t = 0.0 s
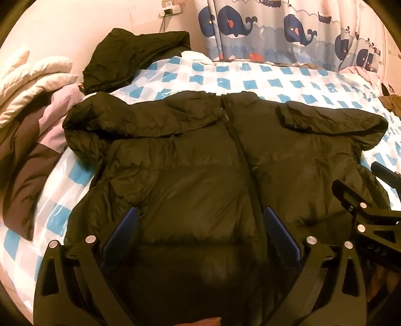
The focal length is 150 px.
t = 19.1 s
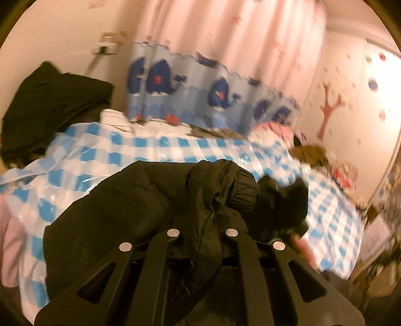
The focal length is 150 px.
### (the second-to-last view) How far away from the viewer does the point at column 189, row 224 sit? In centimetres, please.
13.7

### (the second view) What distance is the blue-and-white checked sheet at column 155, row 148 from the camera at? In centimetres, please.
62.2

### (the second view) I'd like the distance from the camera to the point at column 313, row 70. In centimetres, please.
113.7

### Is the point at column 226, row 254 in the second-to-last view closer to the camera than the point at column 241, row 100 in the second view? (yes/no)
Yes.

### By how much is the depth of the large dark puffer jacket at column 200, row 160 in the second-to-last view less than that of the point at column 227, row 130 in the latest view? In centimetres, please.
78.8

